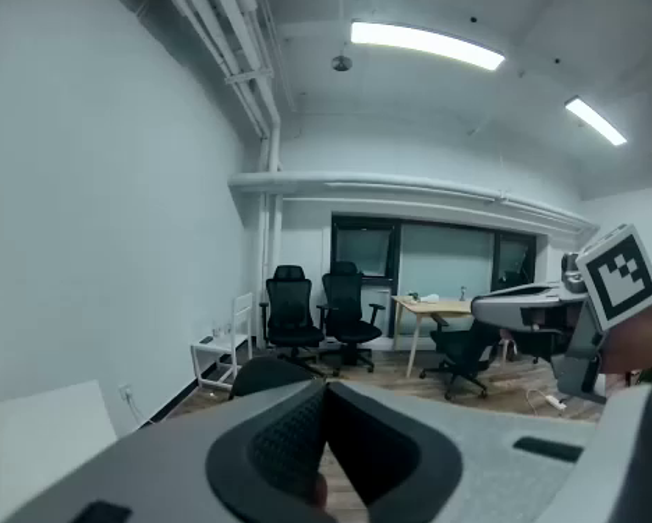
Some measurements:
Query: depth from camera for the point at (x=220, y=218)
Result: The point at (x=220, y=218) sits about 210.4 cm away.
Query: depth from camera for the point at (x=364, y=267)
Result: The point at (x=364, y=267) sits about 314.7 cm away.
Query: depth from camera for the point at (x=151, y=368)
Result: The point at (x=151, y=368) sits about 107.5 cm away.
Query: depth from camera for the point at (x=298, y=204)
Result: The point at (x=298, y=204) sits about 276.7 cm away.
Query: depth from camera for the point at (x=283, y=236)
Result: The point at (x=283, y=236) sits about 273.6 cm away.
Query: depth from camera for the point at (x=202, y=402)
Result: The point at (x=202, y=402) sits about 134.7 cm away.
